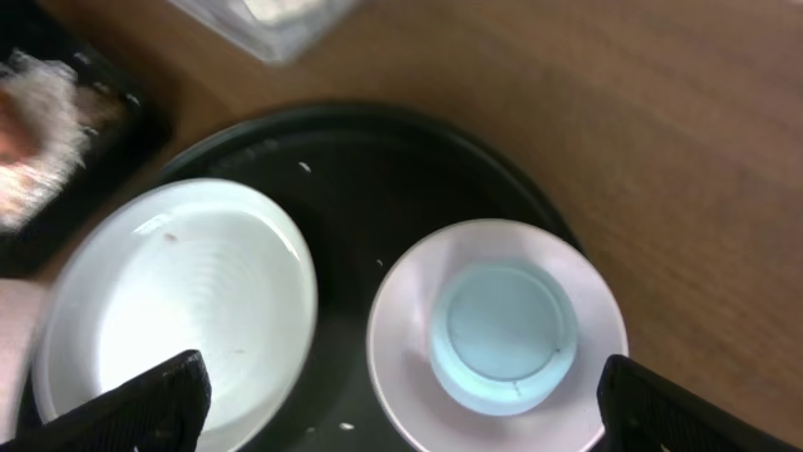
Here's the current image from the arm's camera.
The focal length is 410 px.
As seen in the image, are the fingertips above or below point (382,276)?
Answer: Below
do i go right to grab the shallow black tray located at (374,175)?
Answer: No
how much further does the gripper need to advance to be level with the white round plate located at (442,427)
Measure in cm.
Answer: 7.1
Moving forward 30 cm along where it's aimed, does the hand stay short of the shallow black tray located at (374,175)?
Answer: No
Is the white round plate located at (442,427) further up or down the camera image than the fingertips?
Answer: Down
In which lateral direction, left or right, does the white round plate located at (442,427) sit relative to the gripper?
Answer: right
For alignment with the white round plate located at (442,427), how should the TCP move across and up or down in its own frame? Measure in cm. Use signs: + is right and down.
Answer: 2.2, 10.6
